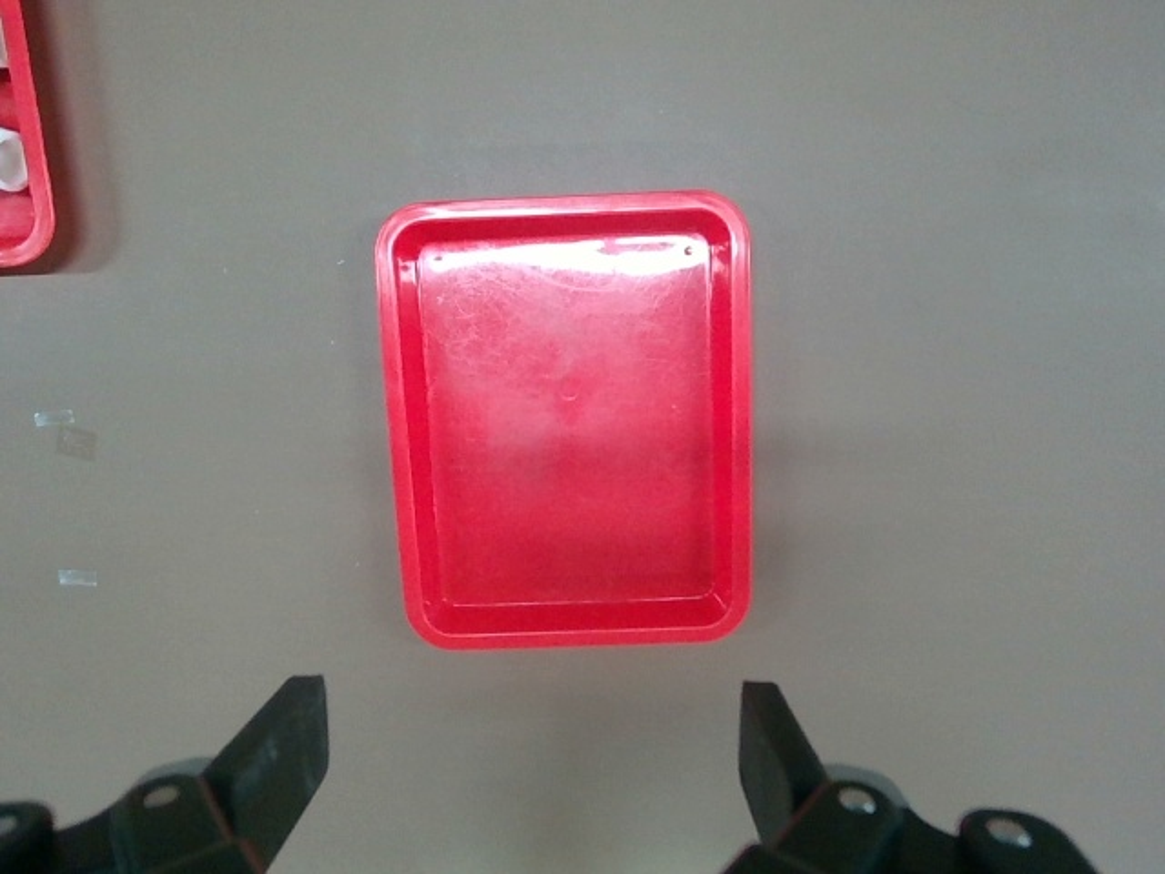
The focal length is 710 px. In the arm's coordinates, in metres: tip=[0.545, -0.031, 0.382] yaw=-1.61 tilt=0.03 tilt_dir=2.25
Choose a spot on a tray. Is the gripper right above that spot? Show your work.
Tray: at (568, 419)
Spot straight below the gripper: (578, 450)
Error right in the image ≈ -0.007 m
Error up in the image ≈ 0.024 m
Image right, in the arm's axes = (cos(yaw), sin(yaw)) = (cos(-1.61), sin(-1.61)) = (-0.039, -0.999)
Image up, in the arm's axes = (-sin(yaw), cos(yaw)) = (0.999, -0.039)
Move = error right * image right + error up * image up = -0.007 * (-0.039, -0.999) + 0.024 * (0.999, -0.039) = (0.024, 0.006) m
New position = tip + move = (0.545, -0.031) + (0.024, 0.006) = (0.569, -0.025) m
Distance to move = sqrt(0.024^2 + 0.006^2) = 0.025 m
Lined up (within 0.02 m)? 0.025 >= 0.02, so no
